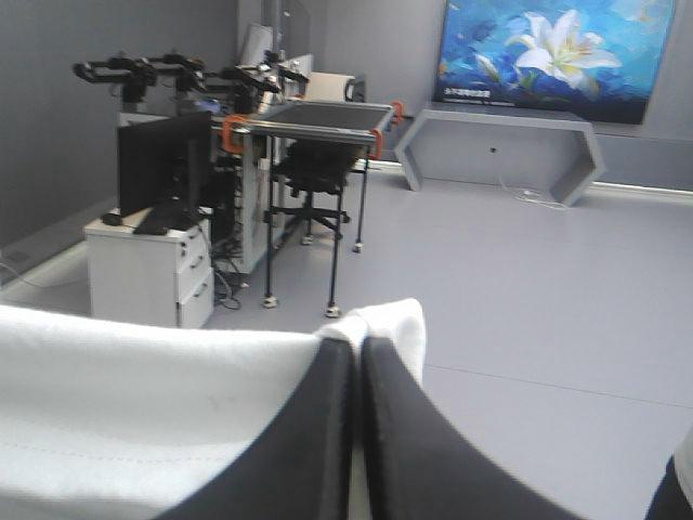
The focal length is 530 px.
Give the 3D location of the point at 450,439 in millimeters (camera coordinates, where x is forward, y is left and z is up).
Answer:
(78, -15, -30)

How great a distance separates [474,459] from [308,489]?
0.90 inches

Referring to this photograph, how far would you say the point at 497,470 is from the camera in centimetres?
7.0

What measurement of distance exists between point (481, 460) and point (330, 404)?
0.03 metres

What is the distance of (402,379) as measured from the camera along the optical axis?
0.10 metres

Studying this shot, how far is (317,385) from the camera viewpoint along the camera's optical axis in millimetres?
95

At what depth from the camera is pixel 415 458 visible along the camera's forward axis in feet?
0.24

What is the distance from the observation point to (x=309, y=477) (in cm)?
6.8

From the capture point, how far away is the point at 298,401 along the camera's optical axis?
0.296 feet

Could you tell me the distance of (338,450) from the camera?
0.08 m

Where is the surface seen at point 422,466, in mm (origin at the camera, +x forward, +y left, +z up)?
(71, -10, -30)

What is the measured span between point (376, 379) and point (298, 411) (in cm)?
1.7

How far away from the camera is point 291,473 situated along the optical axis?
0.07 m

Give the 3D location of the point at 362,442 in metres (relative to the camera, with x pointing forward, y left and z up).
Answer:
(0.113, -0.004, -0.043)

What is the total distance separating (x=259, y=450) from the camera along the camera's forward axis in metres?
0.08
